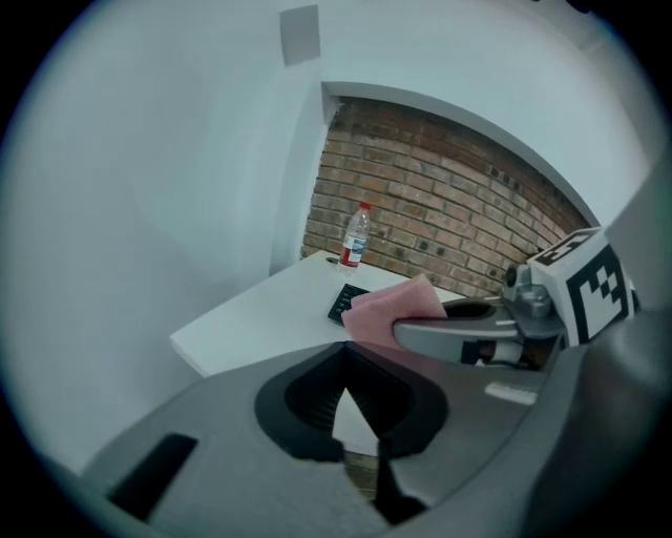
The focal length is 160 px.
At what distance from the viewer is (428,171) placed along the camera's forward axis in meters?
0.521

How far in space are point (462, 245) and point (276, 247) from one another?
0.749m

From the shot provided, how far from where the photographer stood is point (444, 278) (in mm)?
613

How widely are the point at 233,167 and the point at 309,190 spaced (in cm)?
31.4

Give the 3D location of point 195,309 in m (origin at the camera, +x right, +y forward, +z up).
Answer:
(-0.467, 0.395, -0.137)

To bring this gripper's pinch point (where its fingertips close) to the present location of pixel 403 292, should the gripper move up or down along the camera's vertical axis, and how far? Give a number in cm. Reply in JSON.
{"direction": "up", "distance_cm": 3.1}

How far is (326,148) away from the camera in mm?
579

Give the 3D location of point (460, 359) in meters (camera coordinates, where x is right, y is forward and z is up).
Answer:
(0.088, 0.089, -0.068)

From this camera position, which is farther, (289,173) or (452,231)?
(452,231)

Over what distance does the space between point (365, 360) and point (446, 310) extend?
0.110 m

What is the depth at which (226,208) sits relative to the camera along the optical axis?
1.329 feet

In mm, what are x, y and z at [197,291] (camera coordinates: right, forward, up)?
(-443, 389, -76)

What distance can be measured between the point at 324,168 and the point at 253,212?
34.6cm

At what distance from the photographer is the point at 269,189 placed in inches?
18.55

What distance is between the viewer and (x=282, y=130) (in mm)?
410

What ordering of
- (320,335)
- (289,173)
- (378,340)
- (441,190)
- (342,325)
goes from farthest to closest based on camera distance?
(441,190) > (289,173) > (342,325) > (320,335) > (378,340)

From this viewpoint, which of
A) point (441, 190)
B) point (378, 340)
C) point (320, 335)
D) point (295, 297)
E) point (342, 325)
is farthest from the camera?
point (441, 190)

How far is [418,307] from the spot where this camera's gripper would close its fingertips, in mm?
67

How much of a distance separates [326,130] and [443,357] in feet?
2.628

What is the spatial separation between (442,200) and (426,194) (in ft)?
0.225

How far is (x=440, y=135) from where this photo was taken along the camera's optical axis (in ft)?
1.520

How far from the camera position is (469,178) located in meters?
0.485

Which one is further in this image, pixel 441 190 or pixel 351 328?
pixel 441 190

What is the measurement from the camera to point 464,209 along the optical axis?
0.525 metres

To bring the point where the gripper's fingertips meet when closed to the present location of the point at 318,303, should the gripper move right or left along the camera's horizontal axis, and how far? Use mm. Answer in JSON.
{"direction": "left", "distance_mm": 53}

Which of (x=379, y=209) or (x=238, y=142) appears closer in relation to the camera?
(x=238, y=142)

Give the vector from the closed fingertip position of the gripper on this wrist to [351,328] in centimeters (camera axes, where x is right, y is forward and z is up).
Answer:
(0.3, 5.1, -1.2)
